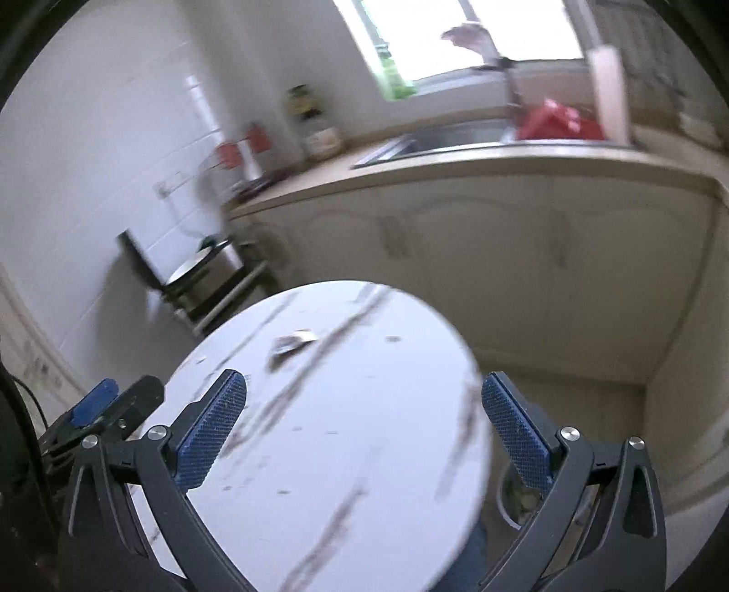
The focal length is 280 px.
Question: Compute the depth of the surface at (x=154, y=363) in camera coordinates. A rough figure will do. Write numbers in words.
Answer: one thousand twenty-two millimetres

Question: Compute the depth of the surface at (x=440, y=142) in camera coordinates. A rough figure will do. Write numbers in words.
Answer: nine hundred thirty-five millimetres

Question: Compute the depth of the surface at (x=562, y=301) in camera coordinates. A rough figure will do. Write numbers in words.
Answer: five hundred ninety-seven millimetres

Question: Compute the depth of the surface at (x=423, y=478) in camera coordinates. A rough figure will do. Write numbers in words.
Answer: two hundred three millimetres

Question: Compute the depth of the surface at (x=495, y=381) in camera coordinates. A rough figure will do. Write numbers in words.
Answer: ninety-seven millimetres

